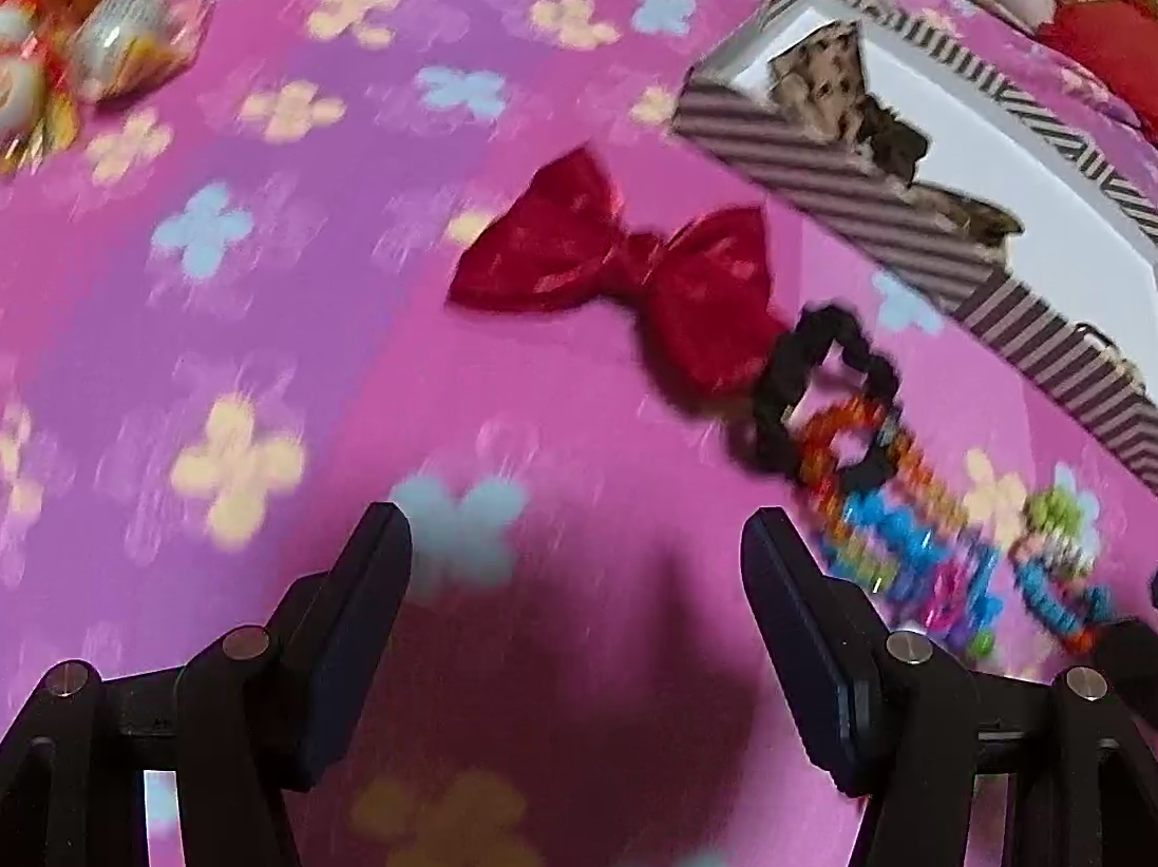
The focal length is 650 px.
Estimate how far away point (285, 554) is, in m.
0.149
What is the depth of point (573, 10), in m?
0.306
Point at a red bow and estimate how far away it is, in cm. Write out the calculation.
Location: (561, 247)
Opposite edges: (503, 215), (784, 324)
Size in pixels = sqrt((784 - 503)**2 + (324 - 215)**2) = 301 px
Actual size ~ 9.0 cm
Distance from the camera = focal length * actual size / size in pixels = 650 * 9.0 / 301 = 19.4 cm
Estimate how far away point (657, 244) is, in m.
0.198
